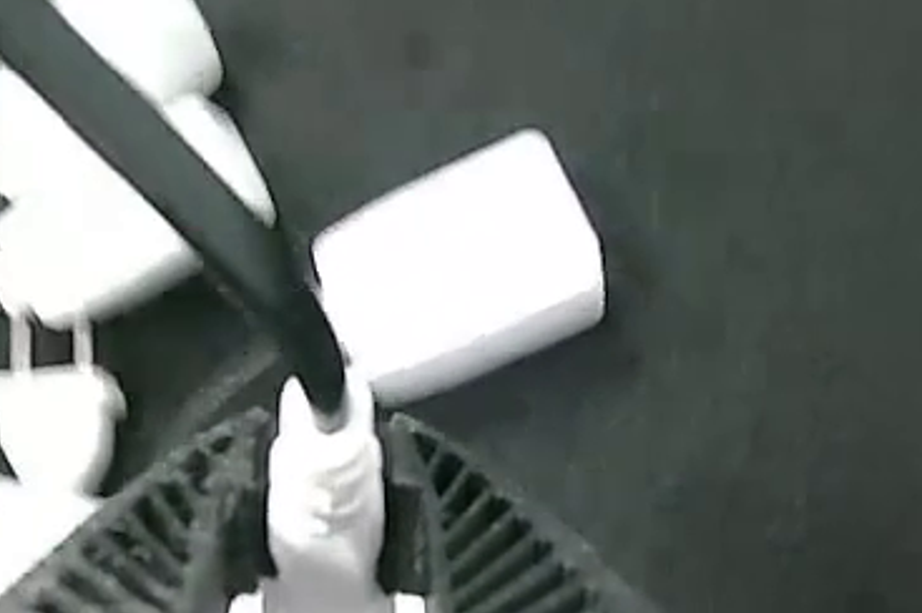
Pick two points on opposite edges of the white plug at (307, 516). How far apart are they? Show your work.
Physical size ≈ 1.2 cm
Opposite edges: (266, 520), (382, 511)
Size in pixels = √((382 - 266)² + (520 - 511)²) = 116 px
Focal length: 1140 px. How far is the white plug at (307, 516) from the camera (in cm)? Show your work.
Distance = focal length × physical size / size in pixels = 1140 × 1.2 / 116 = 11.8 cm
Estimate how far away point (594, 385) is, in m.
0.208
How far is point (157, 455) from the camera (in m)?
0.220
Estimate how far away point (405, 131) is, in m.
0.240
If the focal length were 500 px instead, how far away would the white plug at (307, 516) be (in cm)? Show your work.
Distance = focal length × physical size / size in pixels = 500 × 1.2 / 116 = 5.2 cm
